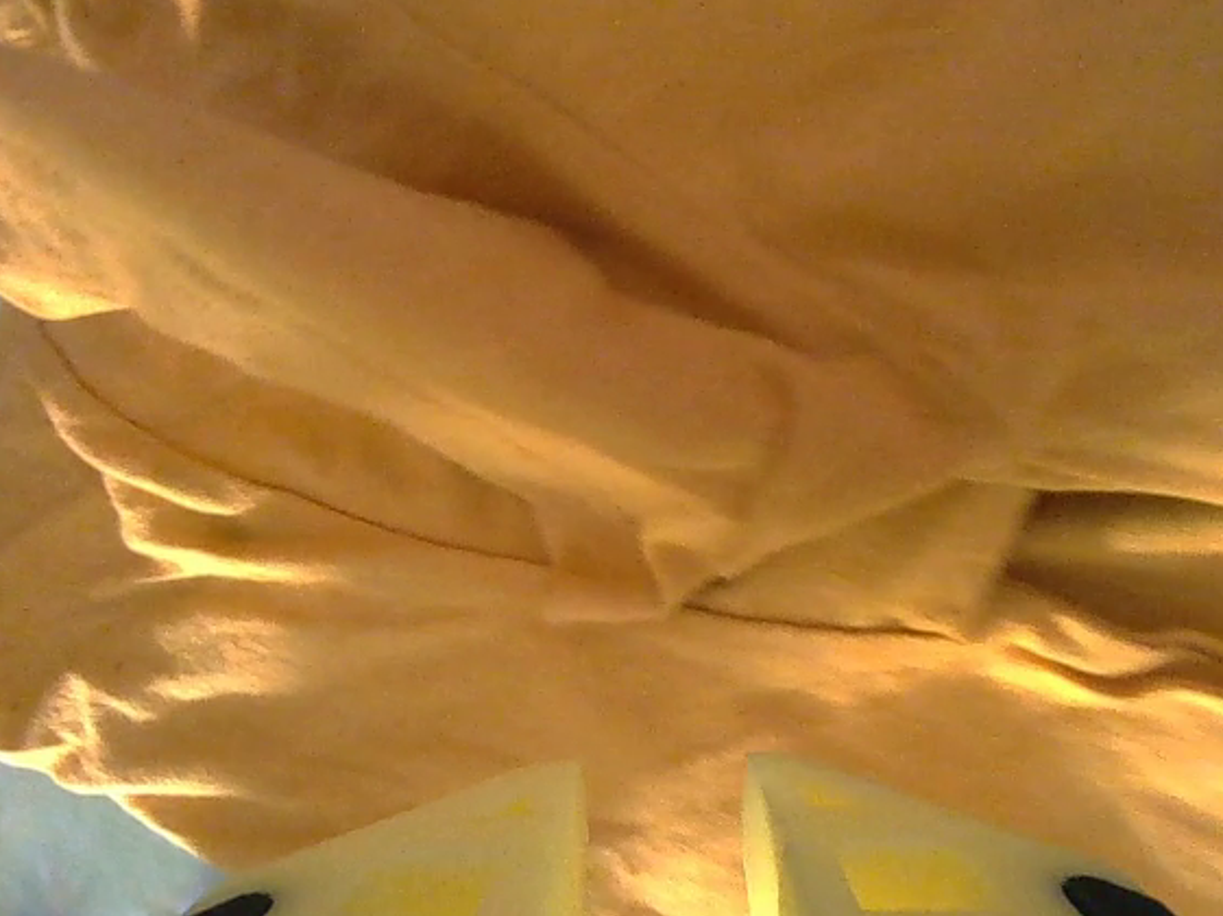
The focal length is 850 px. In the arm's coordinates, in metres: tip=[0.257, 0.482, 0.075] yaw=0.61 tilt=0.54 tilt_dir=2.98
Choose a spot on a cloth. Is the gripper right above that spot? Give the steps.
Cloth: pixel (465, 522)
Going straight down, the gripper lands at: (791, 657)
Error right in the image ≈ -0.059 m
Error up in the image ≈ 0.023 m
Image right, in the arm's axes = (cos(yaw), sin(yaw)) = (cos(0.61), sin(0.61)) = (0.820, 0.573)
Image up, in the arm's axes = (-sin(yaw), cos(yaw)) = (-0.573, 0.820)
Move = error right * image right + error up * image up = -0.059 * (0.820, 0.573) + 0.023 * (-0.573, 0.820) = (-0.062, -0.015) m
Target = tip + move = (0.257, 0.482) + (-0.062, -0.015) = (0.195, 0.467) m
Distance to move = sqrt((-0.062)^2 + (-0.015)^2) = 0.064 m
Lined up (within 0.02 m)? 0.064 >= 0.02, so no
